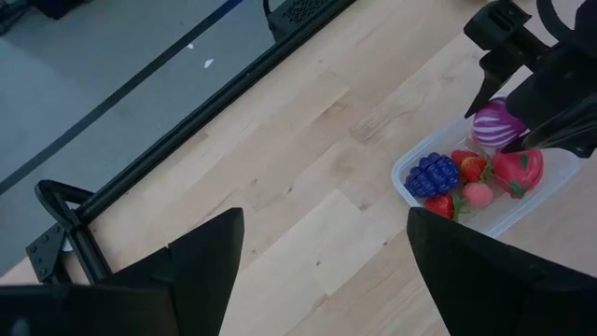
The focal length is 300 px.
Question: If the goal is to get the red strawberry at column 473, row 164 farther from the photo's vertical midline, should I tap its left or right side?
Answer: left

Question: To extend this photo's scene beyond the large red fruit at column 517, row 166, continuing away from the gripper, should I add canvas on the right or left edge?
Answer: right

